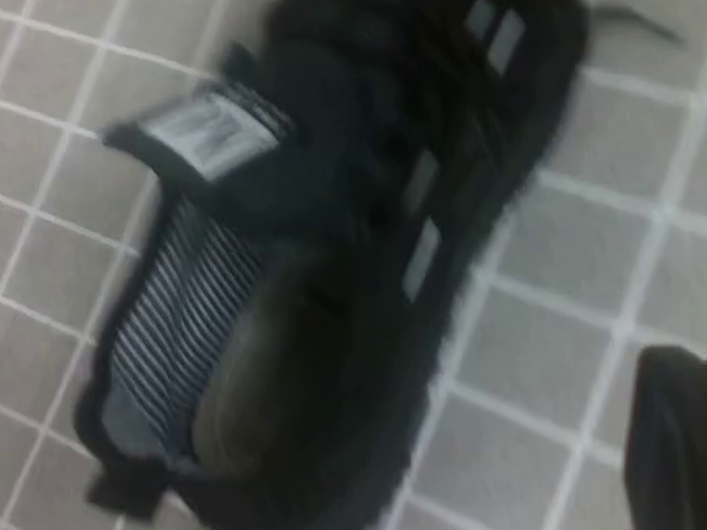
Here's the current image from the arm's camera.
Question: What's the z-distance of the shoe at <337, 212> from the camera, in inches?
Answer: Approximately 10.8 inches.

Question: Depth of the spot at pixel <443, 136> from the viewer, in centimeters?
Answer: About 29.1 centimeters.

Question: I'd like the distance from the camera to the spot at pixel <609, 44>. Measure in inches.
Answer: It's roughly 13.0 inches from the lens.

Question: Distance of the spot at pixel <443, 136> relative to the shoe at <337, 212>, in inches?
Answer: Estimated: 1.7 inches.

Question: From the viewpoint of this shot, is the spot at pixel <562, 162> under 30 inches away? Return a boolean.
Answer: True

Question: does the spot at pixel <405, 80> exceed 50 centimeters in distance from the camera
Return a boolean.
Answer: False

